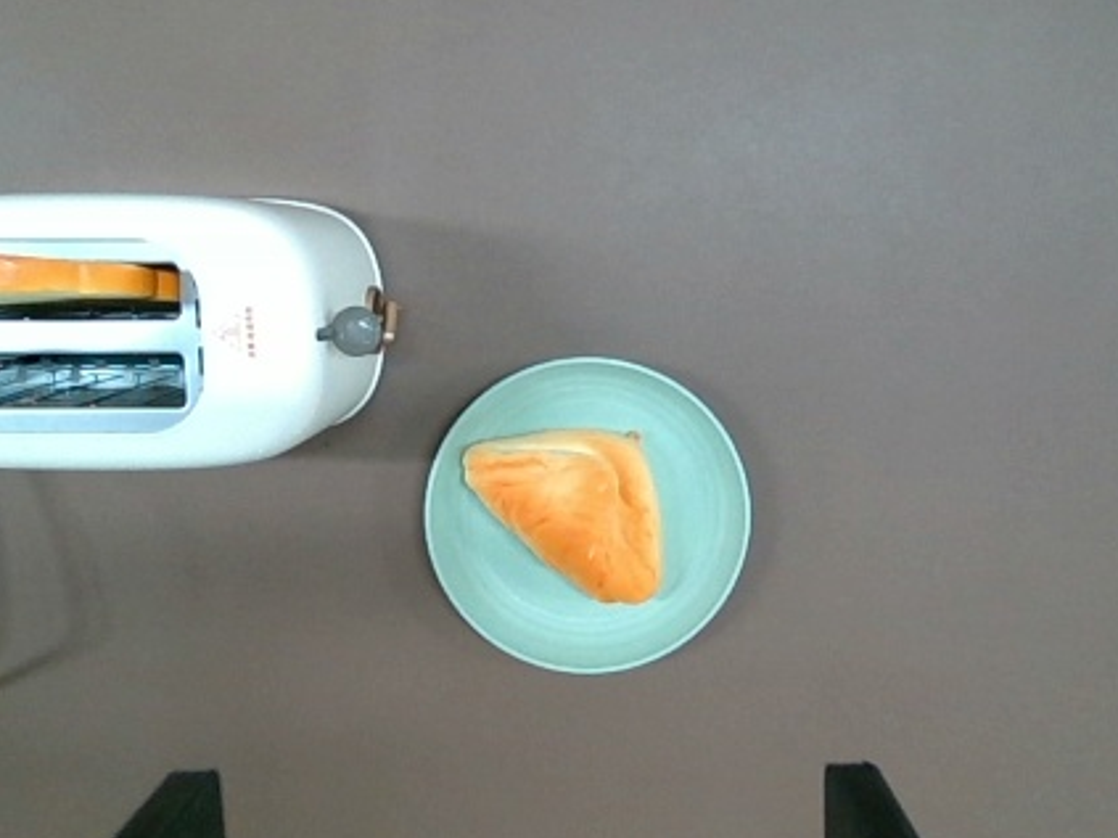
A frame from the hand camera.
Query: Which of the cream-white toaster or the triangular pastry does not have the other one to its left, from the camera's view?
Result: the cream-white toaster
Query: Would a gripper entering from the left border of the photo reach the cream-white toaster sooner than one entering from the right border?
Result: yes
